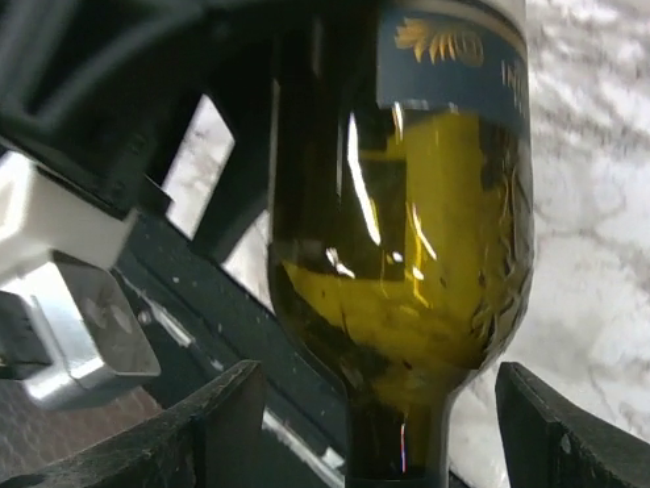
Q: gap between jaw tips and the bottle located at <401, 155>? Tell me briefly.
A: Around 55 mm, I'd say.
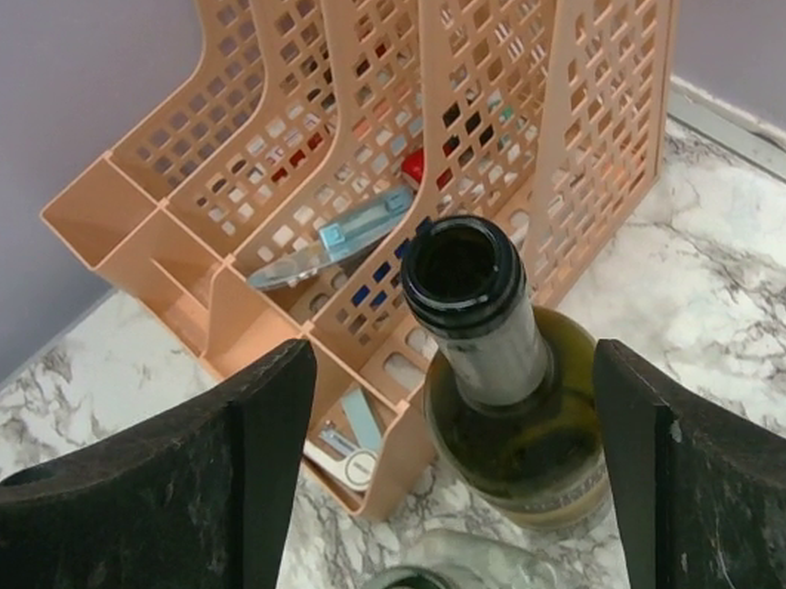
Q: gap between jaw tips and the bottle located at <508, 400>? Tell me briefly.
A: Around 54 mm, I'd say.
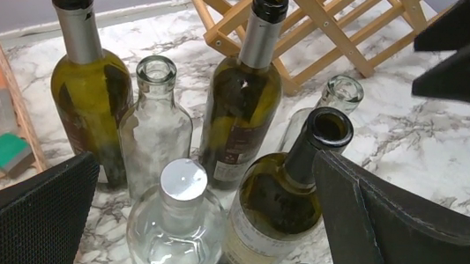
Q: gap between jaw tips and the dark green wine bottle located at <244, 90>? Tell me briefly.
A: Around 214 mm, I'd say.
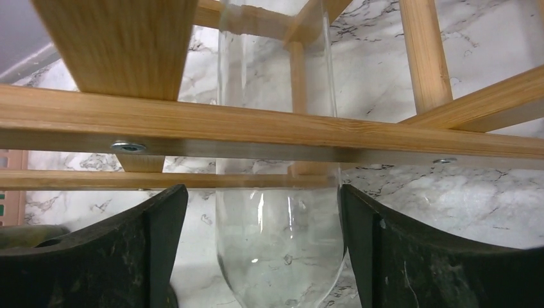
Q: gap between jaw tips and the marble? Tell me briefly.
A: Around 130 mm, I'd say.
